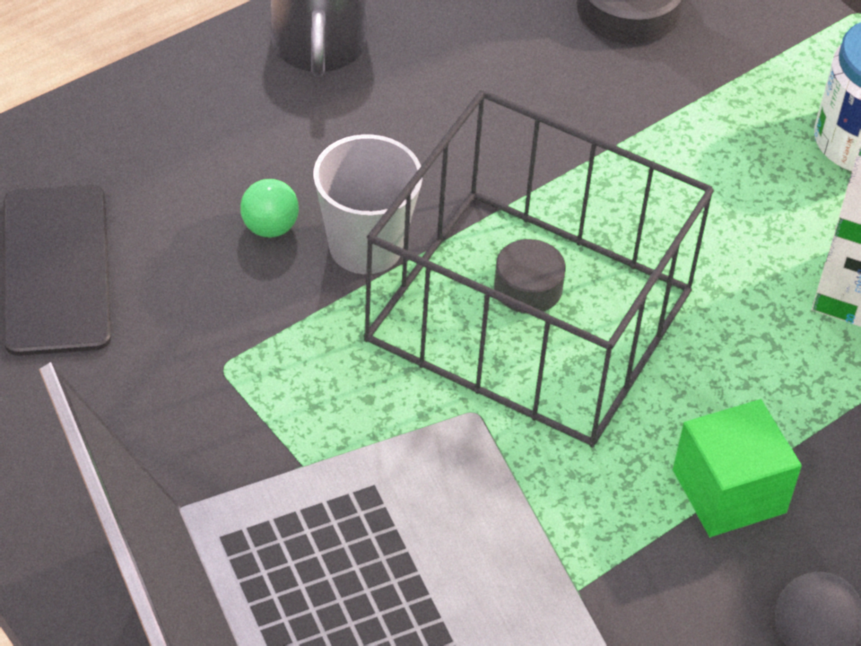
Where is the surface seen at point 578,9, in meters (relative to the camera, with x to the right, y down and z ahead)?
(0.121, -0.258, 1.729)

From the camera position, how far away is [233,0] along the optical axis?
3.02 meters

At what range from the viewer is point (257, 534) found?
1387mm

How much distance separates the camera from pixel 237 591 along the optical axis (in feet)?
4.46

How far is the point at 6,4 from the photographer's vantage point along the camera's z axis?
2990mm

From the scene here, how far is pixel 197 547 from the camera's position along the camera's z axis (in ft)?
4.53

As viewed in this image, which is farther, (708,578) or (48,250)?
(48,250)

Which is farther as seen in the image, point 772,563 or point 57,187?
point 57,187

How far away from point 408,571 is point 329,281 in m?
0.26

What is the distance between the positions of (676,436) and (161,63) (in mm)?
524

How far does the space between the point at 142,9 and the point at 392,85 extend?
1.40 m

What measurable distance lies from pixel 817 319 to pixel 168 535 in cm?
52.4

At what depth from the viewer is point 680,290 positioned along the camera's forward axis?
155.2 centimetres

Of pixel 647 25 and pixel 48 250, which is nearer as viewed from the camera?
pixel 48 250

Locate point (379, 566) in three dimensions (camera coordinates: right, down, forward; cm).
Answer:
(-3.3, 15.9, 137.6)

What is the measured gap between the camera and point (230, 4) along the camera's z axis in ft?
9.88

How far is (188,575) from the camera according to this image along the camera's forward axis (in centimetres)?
129.2
